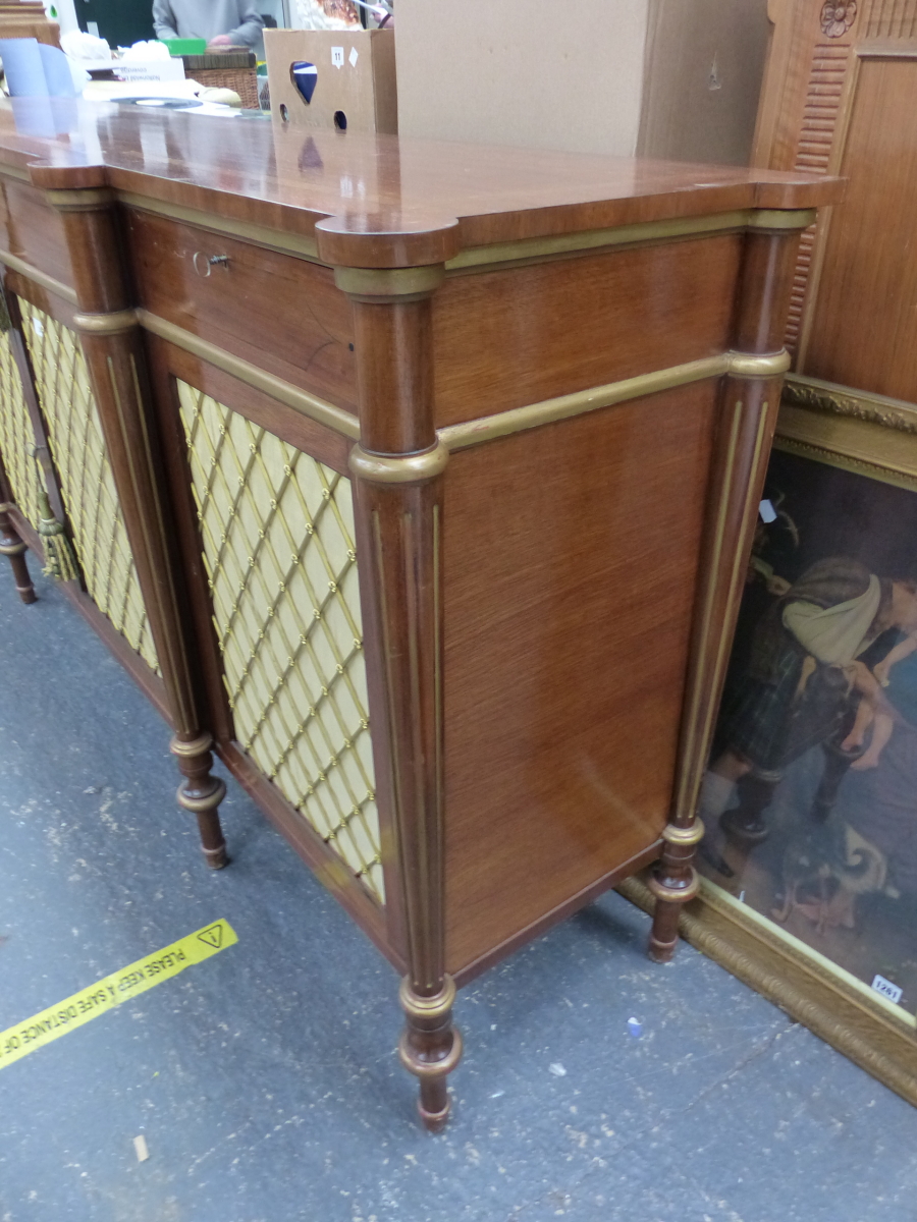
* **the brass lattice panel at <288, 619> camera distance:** 1.39 metres
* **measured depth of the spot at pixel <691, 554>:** 1.39 metres
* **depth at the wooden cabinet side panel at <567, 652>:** 1.31 metres
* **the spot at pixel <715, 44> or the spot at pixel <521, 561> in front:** The spot at pixel <521, 561>
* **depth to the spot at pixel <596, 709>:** 1.39 metres
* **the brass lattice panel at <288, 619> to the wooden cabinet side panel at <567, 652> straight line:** 0.32 metres
